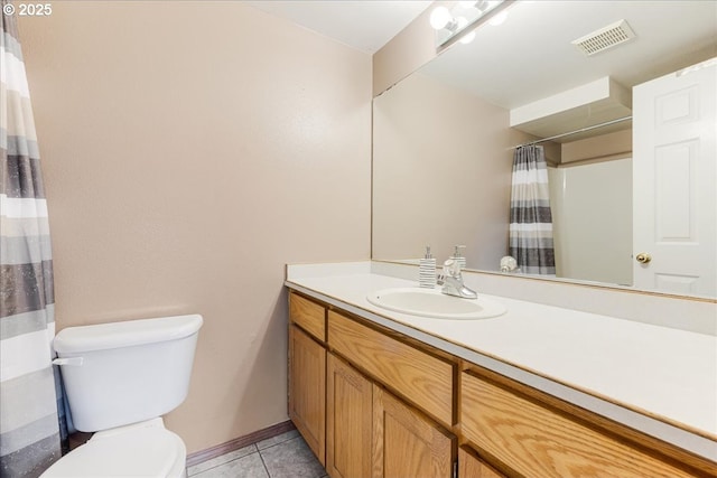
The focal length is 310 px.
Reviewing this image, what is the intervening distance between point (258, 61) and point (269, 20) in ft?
0.77

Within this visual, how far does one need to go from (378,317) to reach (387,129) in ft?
4.37

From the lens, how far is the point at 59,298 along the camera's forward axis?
1.17 meters

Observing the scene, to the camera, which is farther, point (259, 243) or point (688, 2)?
point (259, 243)

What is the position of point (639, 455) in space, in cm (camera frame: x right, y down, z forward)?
(41, 31, 44)

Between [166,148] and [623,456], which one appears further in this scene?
[166,148]

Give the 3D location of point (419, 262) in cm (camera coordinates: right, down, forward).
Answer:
(30, 12, 152)

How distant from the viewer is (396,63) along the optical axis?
180 centimetres

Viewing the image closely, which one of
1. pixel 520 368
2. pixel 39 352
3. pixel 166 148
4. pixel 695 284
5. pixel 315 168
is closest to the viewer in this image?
pixel 520 368

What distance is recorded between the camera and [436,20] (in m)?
1.45

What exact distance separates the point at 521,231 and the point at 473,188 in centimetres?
33

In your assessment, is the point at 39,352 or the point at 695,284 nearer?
the point at 695,284

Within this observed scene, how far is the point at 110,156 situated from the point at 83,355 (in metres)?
0.77

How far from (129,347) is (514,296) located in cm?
143

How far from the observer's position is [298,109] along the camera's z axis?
1.68 metres

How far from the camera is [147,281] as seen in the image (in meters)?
1.32

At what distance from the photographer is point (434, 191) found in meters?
1.66

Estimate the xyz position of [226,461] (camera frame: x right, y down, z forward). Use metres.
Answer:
(-0.62, 1.05, 1.45)

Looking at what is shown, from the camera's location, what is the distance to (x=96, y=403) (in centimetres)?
108

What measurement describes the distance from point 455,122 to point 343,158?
655mm

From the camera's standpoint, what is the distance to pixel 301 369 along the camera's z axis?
150 centimetres

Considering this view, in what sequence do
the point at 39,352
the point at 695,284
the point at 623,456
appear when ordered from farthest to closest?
the point at 39,352 → the point at 695,284 → the point at 623,456

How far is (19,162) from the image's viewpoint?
3.33 feet
